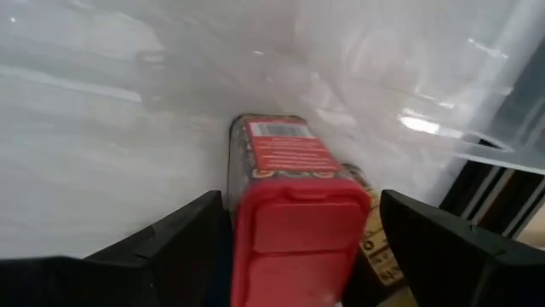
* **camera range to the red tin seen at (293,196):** 8.9 cm.
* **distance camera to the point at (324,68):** 15.1 cm.
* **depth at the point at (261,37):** 13.8 cm.
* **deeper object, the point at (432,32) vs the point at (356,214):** The point at (432,32).
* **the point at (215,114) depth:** 15.0 cm.
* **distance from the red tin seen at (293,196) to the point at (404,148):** 12.7 cm.
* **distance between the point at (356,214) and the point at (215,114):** 9.3 cm.
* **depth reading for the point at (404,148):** 18.5 cm.
